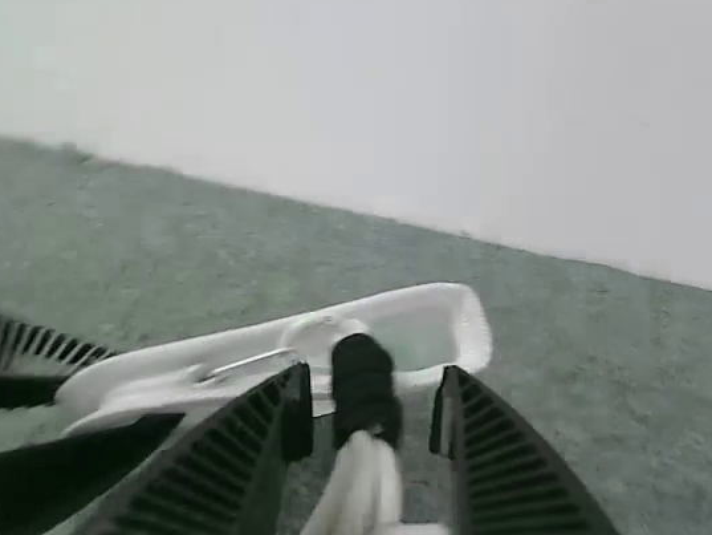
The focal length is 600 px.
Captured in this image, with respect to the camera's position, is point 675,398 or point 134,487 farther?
point 675,398

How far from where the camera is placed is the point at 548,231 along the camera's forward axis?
0.52 meters

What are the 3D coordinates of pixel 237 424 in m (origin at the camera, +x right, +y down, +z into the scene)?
(-0.021, 0.028, 0.110)

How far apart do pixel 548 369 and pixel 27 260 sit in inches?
15.49

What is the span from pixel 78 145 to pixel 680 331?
544 millimetres

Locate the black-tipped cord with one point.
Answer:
(361, 364)

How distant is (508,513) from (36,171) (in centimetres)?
60.8

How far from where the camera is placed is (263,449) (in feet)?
0.35

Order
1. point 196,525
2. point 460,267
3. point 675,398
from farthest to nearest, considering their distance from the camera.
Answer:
point 460,267, point 675,398, point 196,525

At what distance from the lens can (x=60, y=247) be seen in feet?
1.58

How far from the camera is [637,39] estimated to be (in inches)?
16.50

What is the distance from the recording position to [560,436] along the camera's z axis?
347 mm

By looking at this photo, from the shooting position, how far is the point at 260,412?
0.12 m

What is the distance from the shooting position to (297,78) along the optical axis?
0.49 m

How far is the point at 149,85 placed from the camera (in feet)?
1.72

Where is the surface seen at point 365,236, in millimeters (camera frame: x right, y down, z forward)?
(8, -27, 517)

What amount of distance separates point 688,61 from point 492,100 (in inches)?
5.42

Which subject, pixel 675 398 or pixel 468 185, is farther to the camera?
pixel 468 185
